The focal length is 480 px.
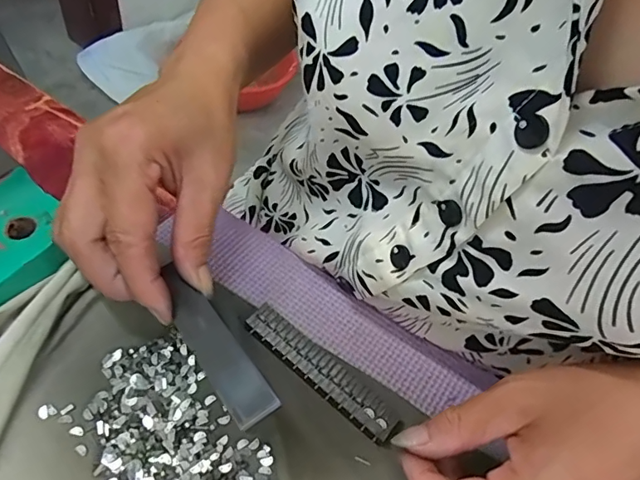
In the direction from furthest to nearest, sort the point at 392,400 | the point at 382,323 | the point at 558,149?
the point at 382,323 → the point at 392,400 → the point at 558,149

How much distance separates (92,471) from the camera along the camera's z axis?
22.0cm

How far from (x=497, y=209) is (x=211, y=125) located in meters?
0.132

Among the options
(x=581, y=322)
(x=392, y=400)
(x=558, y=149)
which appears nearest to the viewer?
(x=558, y=149)

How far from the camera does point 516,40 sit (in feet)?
0.586

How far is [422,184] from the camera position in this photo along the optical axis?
0.738 ft

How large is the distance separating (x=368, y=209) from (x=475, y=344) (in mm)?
99

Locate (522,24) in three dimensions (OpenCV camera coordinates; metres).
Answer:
(0.072, -0.077, 0.176)

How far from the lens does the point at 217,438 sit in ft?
0.790

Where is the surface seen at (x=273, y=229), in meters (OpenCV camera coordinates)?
(-0.035, -0.008, 0.354)

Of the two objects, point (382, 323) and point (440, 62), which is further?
point (382, 323)

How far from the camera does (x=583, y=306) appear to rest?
0.188m

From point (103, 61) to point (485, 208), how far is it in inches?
62.73

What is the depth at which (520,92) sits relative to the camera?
0.590 feet

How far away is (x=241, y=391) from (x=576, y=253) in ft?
0.450

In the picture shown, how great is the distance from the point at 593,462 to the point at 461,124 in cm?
14.0

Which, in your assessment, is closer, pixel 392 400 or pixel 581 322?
pixel 581 322

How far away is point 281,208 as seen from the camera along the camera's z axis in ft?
1.133

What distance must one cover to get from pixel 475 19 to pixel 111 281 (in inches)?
7.32

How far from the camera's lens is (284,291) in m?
0.306

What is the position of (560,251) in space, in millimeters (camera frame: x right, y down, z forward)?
(90, 4, 185)

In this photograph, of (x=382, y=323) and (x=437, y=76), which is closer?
(x=437, y=76)

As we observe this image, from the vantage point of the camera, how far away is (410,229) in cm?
24.2
